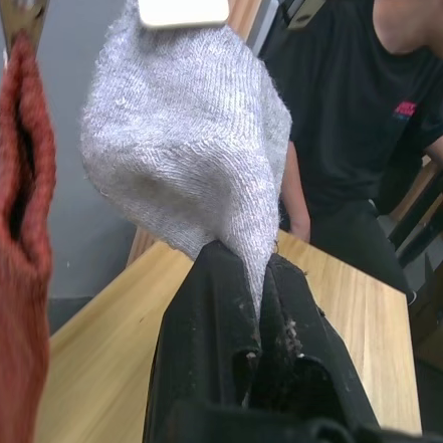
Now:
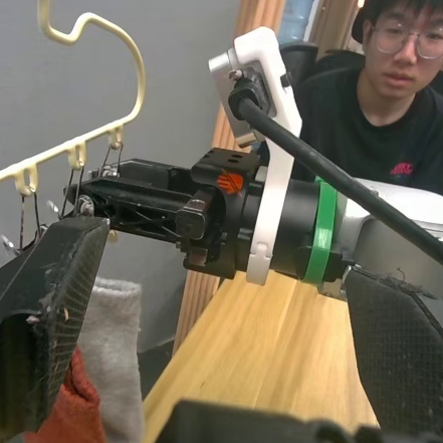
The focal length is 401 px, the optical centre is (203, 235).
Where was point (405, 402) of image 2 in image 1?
on the gripper
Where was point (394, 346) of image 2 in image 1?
on the gripper
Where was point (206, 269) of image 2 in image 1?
moved
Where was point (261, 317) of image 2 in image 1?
hidden
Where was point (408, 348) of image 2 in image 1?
on the gripper
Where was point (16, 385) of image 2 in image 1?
on the gripper
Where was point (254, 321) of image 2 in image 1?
hidden
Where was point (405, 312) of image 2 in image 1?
on the gripper
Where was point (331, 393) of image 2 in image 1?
hidden
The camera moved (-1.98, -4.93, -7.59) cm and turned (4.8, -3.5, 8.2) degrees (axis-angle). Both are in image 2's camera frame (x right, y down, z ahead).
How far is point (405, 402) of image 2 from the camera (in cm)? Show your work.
Same point in image 1: it moves with the camera, so can't triangulate
Depth by eye ≈ 7.7 cm
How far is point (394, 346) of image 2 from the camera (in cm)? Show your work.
Same point in image 1: it moves with the camera, so can't triangulate
Depth by eye ≈ 8.2 cm
